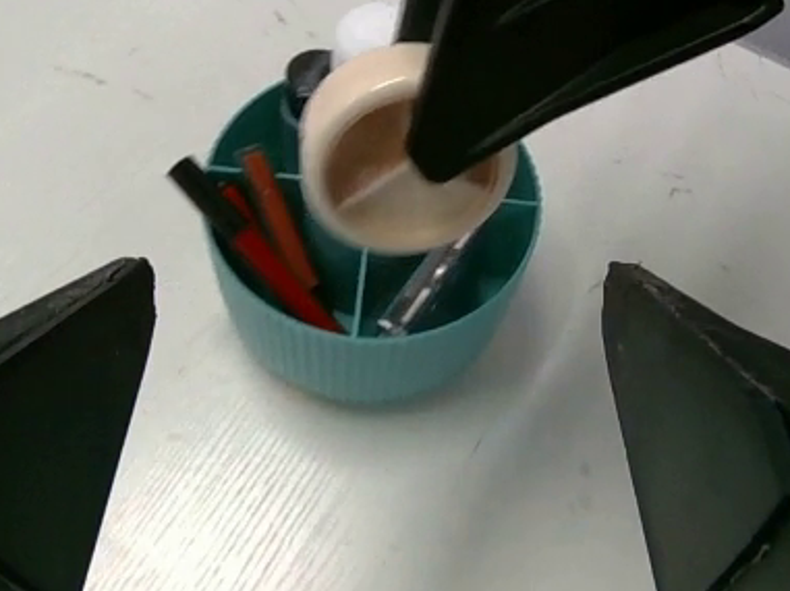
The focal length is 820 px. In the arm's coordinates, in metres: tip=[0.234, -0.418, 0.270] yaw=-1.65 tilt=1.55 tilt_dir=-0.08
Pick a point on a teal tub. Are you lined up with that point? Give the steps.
Teal tub: pixel (378, 355)
Where the gripper would land if lowered straight down: (334, 589)
Error right in the image ≈ 0.011 m
Error up in the image ≈ 0.069 m
Image right, in the arm's axes = (cos(yaw), sin(yaw)) = (cos(-1.65), sin(-1.65)) = (-0.079, -0.997)
Image up, in the arm's axes = (-sin(yaw), cos(yaw)) = (0.997, -0.079)
Move = error right * image right + error up * image up = 0.011 * (-0.079, -0.997) + 0.069 * (0.997, -0.079) = (0.068, -0.016) m
Goal = tip + move = (0.234, -0.418) + (0.068, -0.016) = (0.302, -0.434) m
Distance to move = sqrt(0.068^2 + (-0.016)^2) = 0.070 m
Lined up (within 0.02 m)? 0.070 >= 0.02, so no
